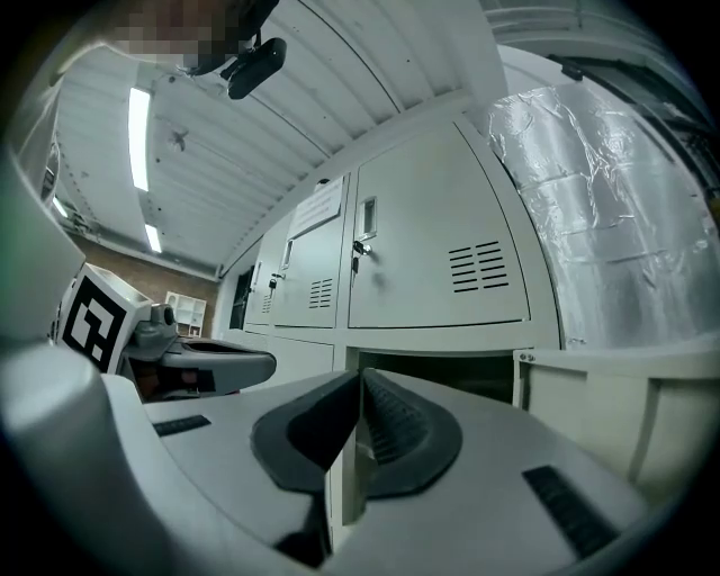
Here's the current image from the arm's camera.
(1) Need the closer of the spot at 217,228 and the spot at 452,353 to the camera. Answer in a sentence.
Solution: In the depth comparison of the spot at 217,228 and the spot at 452,353, the closer one is the spot at 452,353.
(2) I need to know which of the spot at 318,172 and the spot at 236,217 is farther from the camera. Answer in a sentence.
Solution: Comparing how far the spot at 318,172 and the spot at 236,217 are from the camera, the farther is the spot at 236,217.
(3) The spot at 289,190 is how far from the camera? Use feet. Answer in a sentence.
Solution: The spot at 289,190 lies at roughly 5.5 feet from the camera.
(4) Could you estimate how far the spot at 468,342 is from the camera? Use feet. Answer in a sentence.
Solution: The distance between the camera and the spot at 468,342 comes out to 0.6 feet.
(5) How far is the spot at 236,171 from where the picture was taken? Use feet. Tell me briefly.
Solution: The depth at the spot at 236,171 is 4.4 feet.
